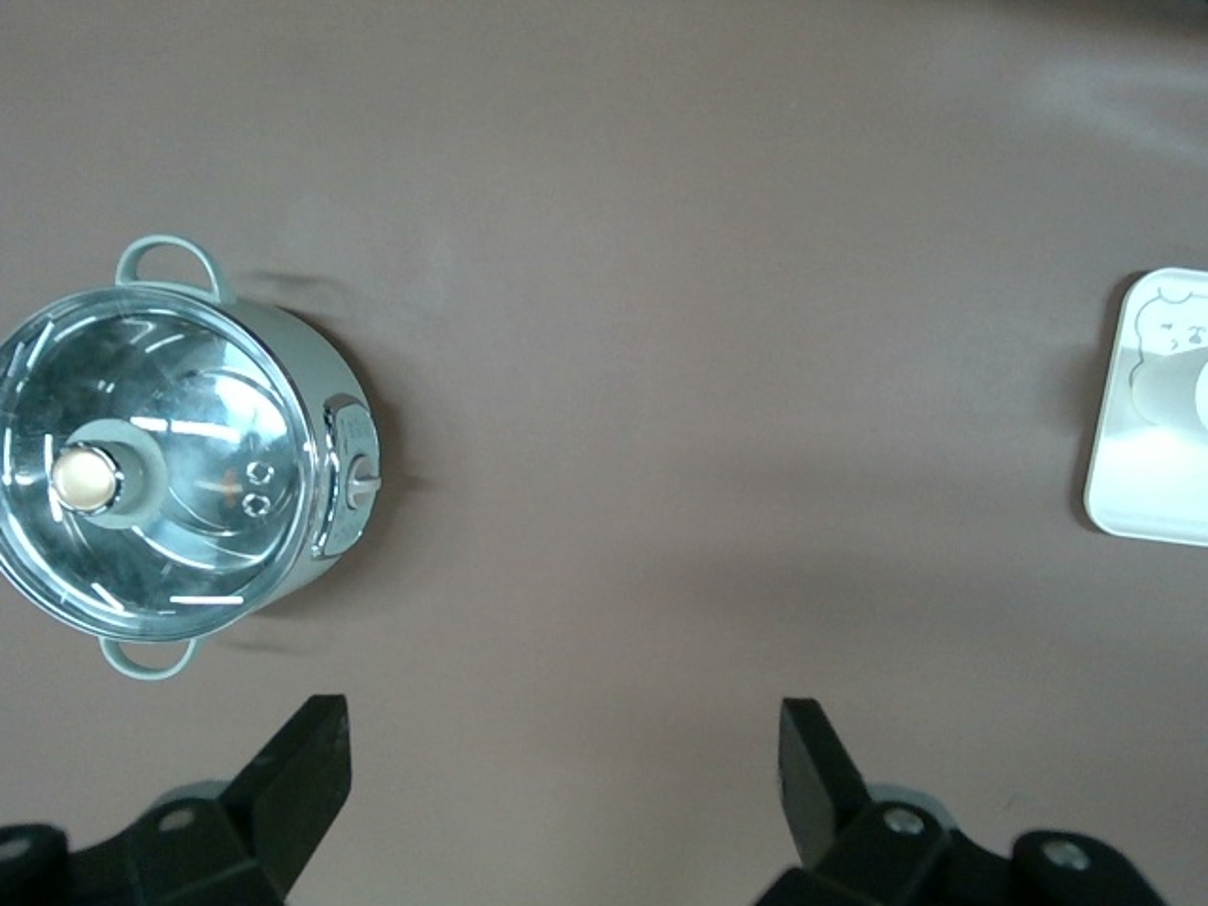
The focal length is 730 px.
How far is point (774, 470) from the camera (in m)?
0.618
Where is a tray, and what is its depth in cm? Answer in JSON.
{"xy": [1133, 495], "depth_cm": 60.6}
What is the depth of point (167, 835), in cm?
10.4
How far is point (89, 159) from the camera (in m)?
0.599
